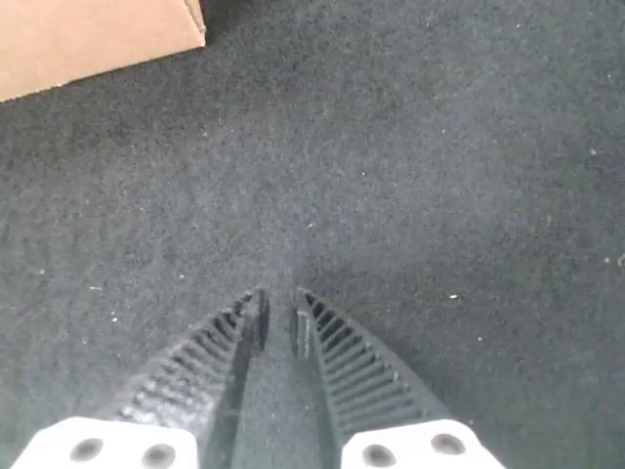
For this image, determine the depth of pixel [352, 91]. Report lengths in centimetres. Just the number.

14.7

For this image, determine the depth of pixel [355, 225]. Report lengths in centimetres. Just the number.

14.3

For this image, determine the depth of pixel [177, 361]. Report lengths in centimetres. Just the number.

9.4

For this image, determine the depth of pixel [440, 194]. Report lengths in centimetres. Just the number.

14.0

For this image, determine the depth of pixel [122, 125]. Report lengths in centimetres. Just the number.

15.7

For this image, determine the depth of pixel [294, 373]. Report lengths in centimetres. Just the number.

13.6

